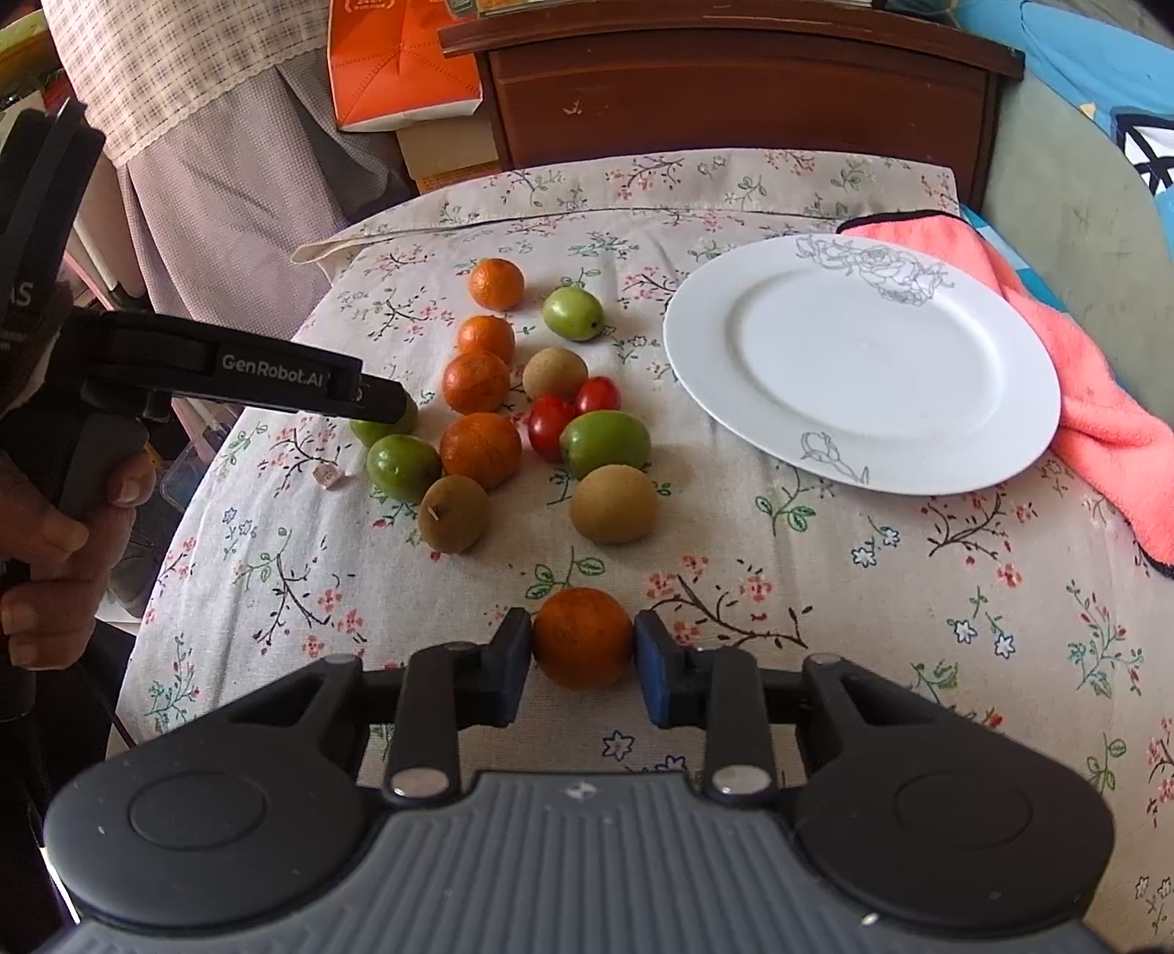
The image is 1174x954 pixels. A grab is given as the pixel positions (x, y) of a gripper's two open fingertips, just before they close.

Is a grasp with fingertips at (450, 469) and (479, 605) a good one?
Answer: No

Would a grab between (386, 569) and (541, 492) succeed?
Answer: Yes

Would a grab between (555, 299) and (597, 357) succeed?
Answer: Yes

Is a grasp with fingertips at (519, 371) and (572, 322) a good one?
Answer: No

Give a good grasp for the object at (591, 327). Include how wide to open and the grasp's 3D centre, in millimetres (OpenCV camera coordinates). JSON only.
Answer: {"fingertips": [[538, 347], [607, 305]], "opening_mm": 48, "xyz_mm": [-3, -89, 278]}

